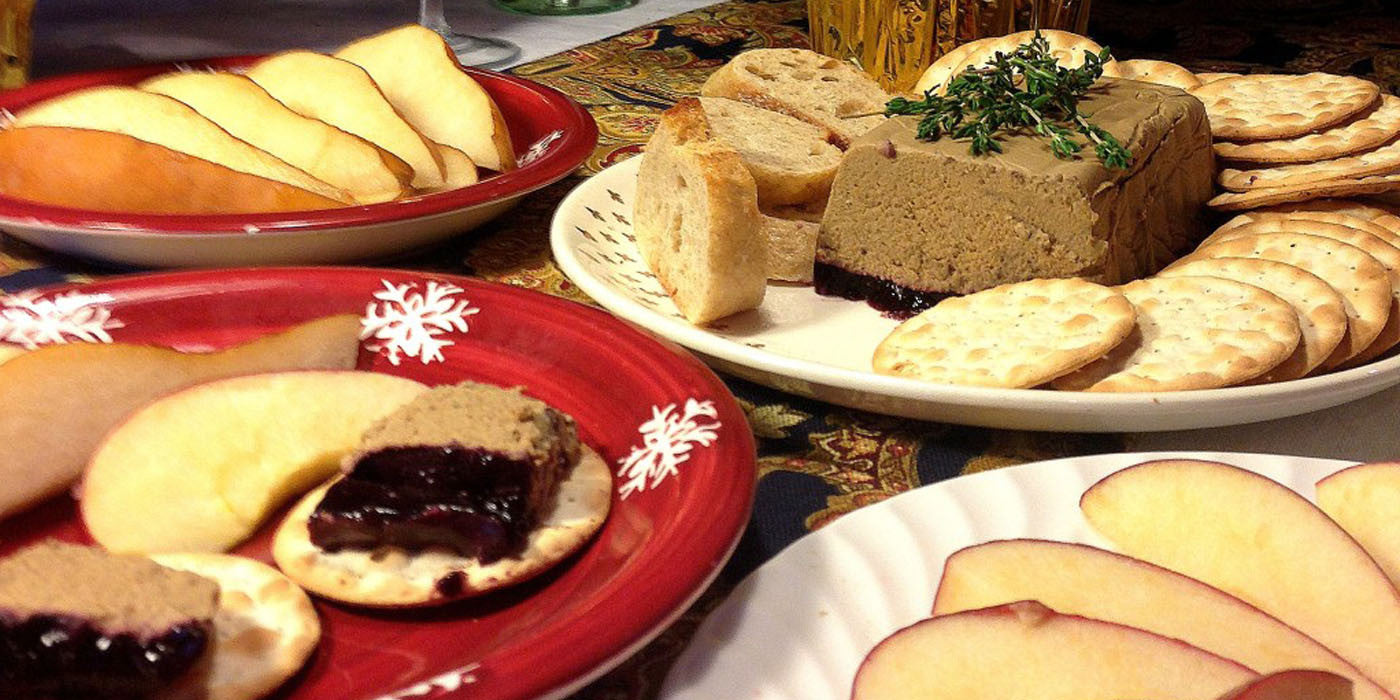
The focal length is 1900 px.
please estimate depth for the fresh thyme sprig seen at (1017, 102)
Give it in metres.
I'd estimate 0.487m.

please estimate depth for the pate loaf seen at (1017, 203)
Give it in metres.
I'd estimate 0.470m.

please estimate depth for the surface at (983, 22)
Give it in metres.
I'd estimate 0.617m.

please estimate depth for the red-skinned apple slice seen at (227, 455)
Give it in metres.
I'd estimate 0.361m.

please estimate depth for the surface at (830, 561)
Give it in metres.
I'd estimate 0.339m.

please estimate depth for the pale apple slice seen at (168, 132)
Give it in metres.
I'd estimate 0.478m.

